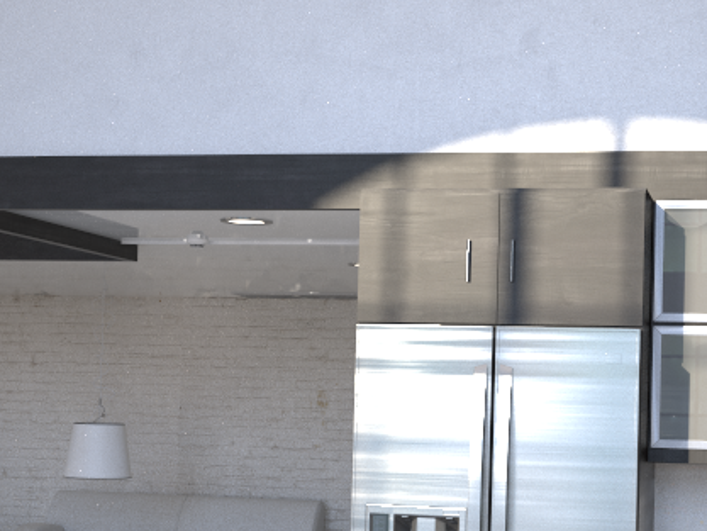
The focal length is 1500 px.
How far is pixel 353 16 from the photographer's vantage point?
17.5 feet

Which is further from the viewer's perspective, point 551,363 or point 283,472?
point 283,472

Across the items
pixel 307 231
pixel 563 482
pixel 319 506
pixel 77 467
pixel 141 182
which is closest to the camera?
pixel 563 482

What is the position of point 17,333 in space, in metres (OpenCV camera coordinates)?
(-2.65, 0.54, 12.10)

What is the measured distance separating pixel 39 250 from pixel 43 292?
4.00m

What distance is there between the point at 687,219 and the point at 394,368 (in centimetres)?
103

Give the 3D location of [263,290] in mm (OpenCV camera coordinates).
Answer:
(-634, 184, 10738)

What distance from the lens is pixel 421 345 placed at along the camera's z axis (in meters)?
4.47

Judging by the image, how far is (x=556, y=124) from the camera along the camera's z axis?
511cm

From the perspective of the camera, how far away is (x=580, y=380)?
4328mm

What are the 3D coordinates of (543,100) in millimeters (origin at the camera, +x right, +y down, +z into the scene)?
(647, -559, 5124)

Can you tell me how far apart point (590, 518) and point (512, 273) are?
2.49ft

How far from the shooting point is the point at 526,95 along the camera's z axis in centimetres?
515

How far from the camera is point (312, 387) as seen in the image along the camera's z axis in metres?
11.4

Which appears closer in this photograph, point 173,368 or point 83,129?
point 83,129

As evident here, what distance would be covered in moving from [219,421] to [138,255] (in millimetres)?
3556

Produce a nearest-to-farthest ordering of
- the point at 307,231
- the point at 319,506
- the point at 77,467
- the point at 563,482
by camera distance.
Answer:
the point at 563,482 → the point at 307,231 → the point at 77,467 → the point at 319,506

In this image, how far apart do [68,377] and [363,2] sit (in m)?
7.22

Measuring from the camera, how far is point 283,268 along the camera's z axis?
8827mm

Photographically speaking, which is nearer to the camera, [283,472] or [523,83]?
[523,83]

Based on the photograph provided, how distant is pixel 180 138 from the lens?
17.9 ft

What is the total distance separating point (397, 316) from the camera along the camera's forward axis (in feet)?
15.0

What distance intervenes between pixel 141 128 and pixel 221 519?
6.09 m
